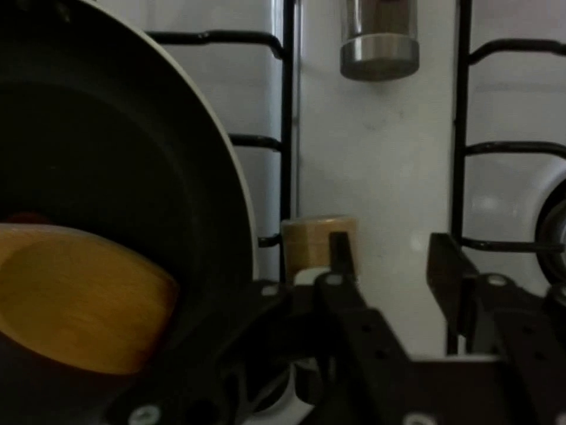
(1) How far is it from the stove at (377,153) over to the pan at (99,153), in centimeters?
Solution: roughly 16.3 cm
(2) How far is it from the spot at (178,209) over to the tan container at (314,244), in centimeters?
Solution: roughly 8.5 cm
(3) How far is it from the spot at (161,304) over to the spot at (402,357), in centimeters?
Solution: roughly 18.4 cm
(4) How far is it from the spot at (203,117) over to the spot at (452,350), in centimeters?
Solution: roughly 21.3 cm
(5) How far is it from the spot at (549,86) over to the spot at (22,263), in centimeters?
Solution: roughly 32.7 cm
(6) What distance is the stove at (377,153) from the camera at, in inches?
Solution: roughly 10.8 in
